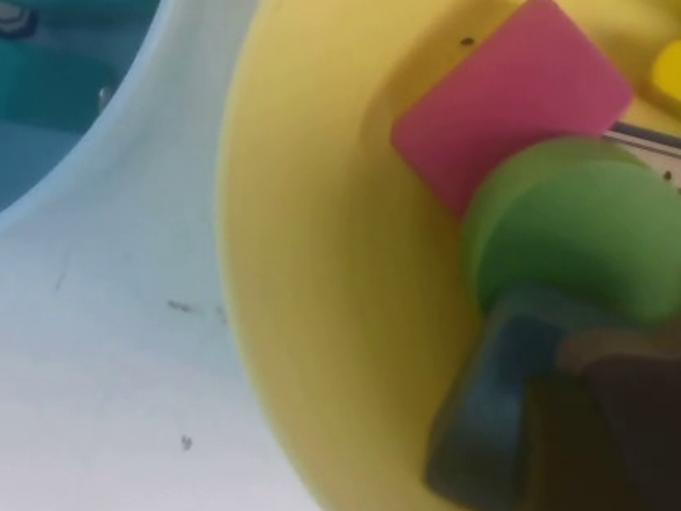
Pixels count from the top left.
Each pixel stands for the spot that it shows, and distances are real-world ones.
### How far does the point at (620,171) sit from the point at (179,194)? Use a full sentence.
A string stretched from the point at (179,194) to the point at (620,171) would measure 3.0 inches.

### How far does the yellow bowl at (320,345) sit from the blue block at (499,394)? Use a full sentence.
A string stretched from the blue block at (499,394) to the yellow bowl at (320,345) would measure 1.2 inches.

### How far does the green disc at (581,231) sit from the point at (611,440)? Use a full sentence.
A string stretched from the point at (611,440) to the green disc at (581,231) would measure 2.0 inches.

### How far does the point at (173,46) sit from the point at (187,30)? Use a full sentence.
A string stretched from the point at (187,30) to the point at (173,46) would measure 0.3 inches.

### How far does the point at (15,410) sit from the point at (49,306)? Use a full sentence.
A string stretched from the point at (49,306) to the point at (15,410) would measure 0.8 inches.

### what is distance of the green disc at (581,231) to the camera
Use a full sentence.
Along the camera's viewing axis, the green disc at (581,231) is 5.5 inches out.

